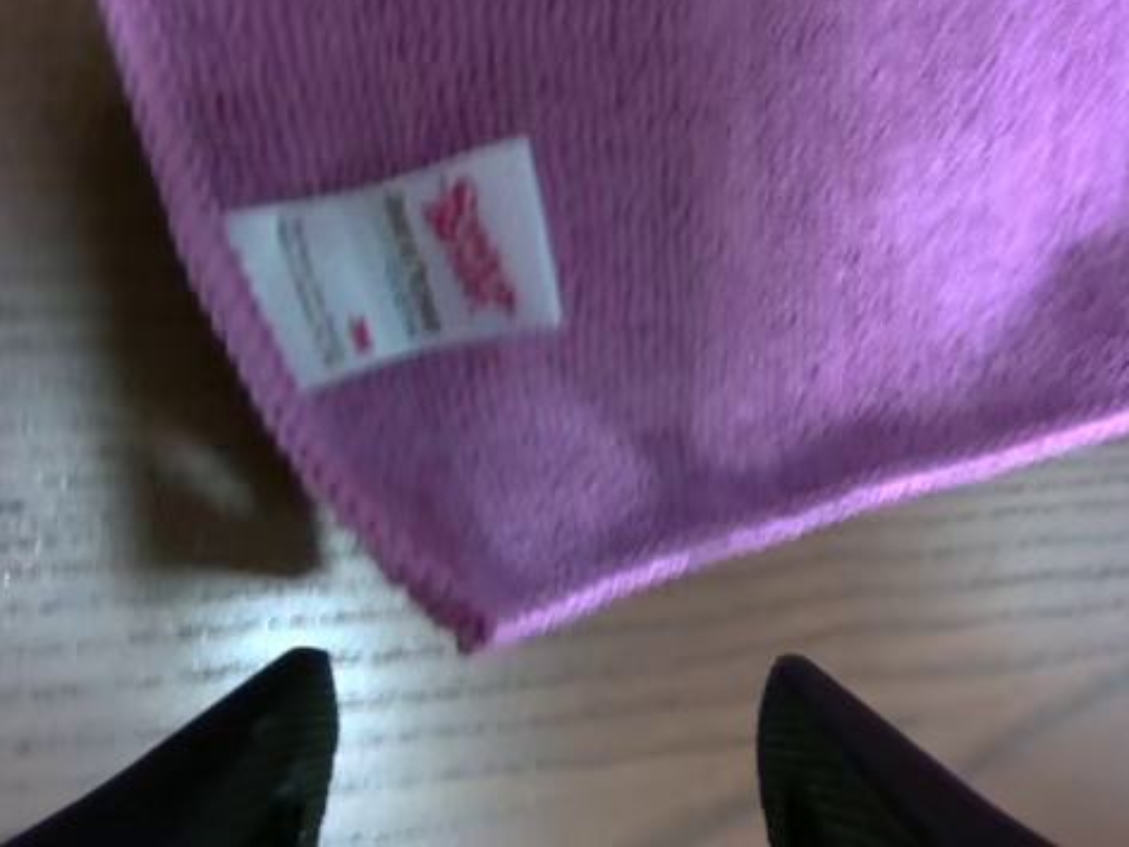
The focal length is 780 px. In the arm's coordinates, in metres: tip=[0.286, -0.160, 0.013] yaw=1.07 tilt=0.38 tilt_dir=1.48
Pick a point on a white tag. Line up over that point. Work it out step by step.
White tag: at (400, 269)
Going straight down, the gripper lands at: (480, 595)
Gap right in the image: about -0.011 m
Gap up in the image: about 0.050 m
Image right, in the arm's axes = (cos(yaw), sin(yaw)) = (cos(1.07), sin(1.07)) = (0.480, 0.877)
Image up, in the arm's axes = (-sin(yaw), cos(yaw)) = (-0.877, 0.480)
Move = gap right * image right + gap up * image up = -0.011 * (0.480, 0.877) + 0.050 * (-0.877, 0.480) = (-0.049, 0.014) m
New position = tip + move = (0.286, -0.160) + (-0.049, 0.014) = (0.237, -0.146) m
Length of the move = sqrt((-0.049)^2 + 0.014^2) = 0.051 m
Already lined up (within 0.02 m)? 0.051 >= 0.02, so no
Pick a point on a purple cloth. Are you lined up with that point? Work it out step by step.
Purple cloth: at (926, 197)
Going straight down, the gripper lands at: (480, 595)
Gap right in the image: about 0.068 m
Gap up in the image: about 0.058 m
Image right, in the arm's axes = (cos(yaw), sin(yaw)) = (cos(1.07), sin(1.07)) = (0.480, 0.877)
Image up, in the arm's axes = (-sin(yaw), cos(yaw)) = (-0.877, 0.480)
Move = gap right * image right + gap up * image up = 0.068 * (0.480, 0.877) + 0.058 * (-0.877, 0.480) = (-0.018, 0.087) m
New position = tip + move = (0.286, -0.160) + (-0.018, 0.087) = (0.268, -0.073) m
Length of the move = sqrt((-0.018)^2 + 0.087^2) = 0.089 m
Lined up (within 0.02 m)? 0.089 >= 0.02, so no
